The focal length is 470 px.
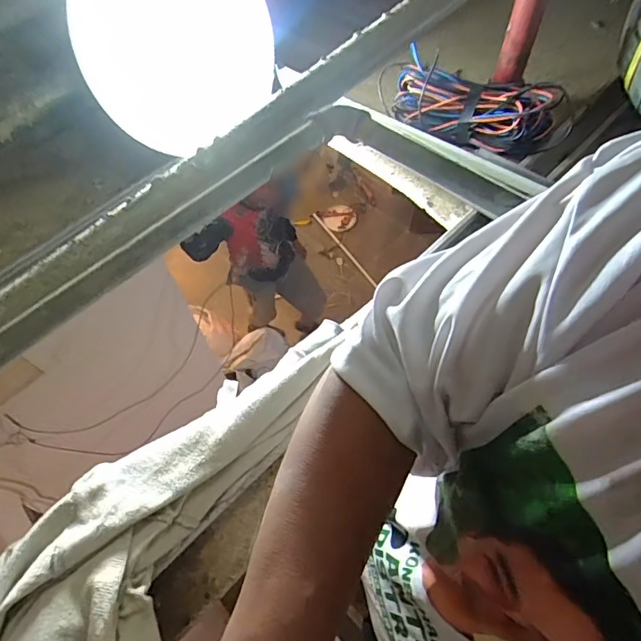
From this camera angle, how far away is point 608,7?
0.776 metres

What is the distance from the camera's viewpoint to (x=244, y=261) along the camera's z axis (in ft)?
7.429

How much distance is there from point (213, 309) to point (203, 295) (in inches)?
5.80

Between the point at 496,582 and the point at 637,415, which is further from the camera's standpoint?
the point at 496,582

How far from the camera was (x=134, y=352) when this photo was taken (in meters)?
1.311

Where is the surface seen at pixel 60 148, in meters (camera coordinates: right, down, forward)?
(-0.406, -0.269, 0.732)

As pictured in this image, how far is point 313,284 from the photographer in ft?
9.026

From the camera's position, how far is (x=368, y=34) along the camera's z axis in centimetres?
51.1

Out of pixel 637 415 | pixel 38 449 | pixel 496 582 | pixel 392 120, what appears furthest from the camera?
pixel 38 449

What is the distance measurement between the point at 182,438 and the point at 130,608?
0.151 m

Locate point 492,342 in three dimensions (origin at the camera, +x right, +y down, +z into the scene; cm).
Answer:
(8.6, 1.1, 23.6)

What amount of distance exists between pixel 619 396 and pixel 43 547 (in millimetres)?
466

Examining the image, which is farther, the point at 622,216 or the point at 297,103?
the point at 297,103

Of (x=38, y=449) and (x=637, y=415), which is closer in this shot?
(x=637, y=415)

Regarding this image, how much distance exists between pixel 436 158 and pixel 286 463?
0.271 m

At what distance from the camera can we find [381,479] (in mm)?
281

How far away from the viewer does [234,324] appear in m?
2.797

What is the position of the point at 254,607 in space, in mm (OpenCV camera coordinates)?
(-32, 141, 230)

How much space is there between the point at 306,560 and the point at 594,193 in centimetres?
22.3

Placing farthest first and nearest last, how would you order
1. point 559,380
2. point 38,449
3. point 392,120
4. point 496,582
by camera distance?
point 38,449, point 392,120, point 496,582, point 559,380

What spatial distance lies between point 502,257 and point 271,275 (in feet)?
7.183

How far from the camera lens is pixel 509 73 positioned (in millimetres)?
750

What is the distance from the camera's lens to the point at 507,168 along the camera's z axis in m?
0.655
